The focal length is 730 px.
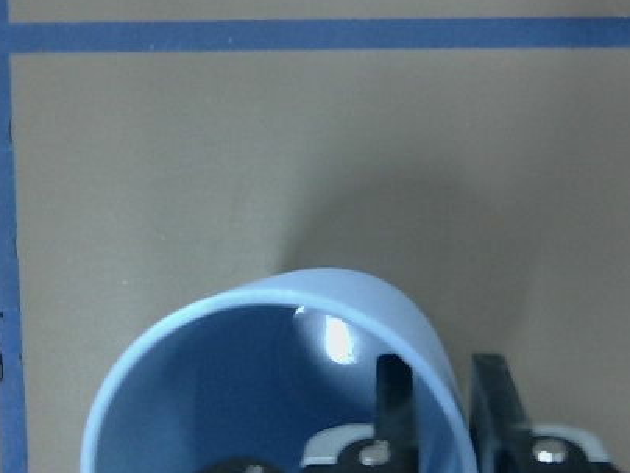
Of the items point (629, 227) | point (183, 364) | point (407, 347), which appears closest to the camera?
point (407, 347)

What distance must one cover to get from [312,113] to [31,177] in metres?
0.097

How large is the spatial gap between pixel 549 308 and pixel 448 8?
103 mm

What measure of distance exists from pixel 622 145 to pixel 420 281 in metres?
0.079

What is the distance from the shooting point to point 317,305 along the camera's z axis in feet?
0.491

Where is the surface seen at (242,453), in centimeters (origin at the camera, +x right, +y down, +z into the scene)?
(-2.0, 5.9, 20.4)

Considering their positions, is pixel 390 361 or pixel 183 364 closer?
pixel 390 361

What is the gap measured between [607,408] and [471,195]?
84 millimetres

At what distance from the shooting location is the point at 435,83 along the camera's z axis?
0.232 metres

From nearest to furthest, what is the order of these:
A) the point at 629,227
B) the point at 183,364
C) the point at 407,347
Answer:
1. the point at 407,347
2. the point at 183,364
3. the point at 629,227

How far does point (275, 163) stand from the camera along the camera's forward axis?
24.3 centimetres

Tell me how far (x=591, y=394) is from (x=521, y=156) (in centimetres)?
8.2

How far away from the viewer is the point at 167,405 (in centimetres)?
17.3

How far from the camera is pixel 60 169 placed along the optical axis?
254 mm

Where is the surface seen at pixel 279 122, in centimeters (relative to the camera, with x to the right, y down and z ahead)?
(-1.1, -3.7, 24.1)

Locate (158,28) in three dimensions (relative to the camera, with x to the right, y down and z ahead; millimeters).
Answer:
(-51, -68, 243)

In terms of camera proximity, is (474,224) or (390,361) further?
(474,224)

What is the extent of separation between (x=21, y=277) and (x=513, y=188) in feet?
0.554

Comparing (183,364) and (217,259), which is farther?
(217,259)

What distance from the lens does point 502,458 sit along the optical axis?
0.397 feet

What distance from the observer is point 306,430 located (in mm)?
237

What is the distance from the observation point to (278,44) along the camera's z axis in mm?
238

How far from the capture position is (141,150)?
24.9cm
